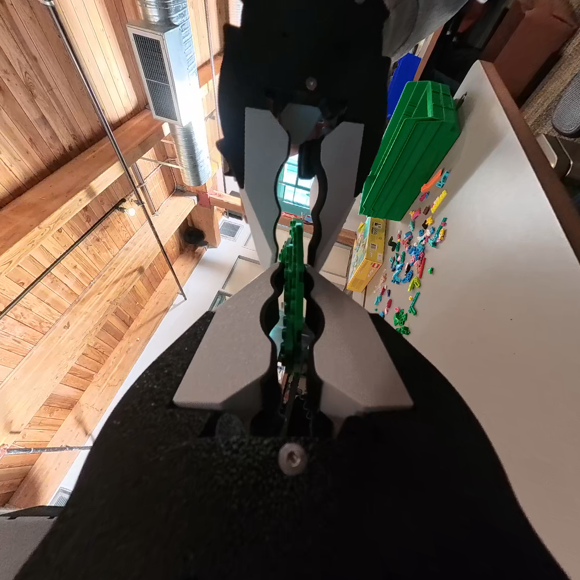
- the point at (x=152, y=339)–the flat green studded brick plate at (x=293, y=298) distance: 184.0 inches
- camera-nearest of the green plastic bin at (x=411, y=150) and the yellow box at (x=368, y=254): the green plastic bin
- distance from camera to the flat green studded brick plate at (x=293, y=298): 4.2 inches
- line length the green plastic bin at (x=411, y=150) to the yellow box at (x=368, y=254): 12.5 inches
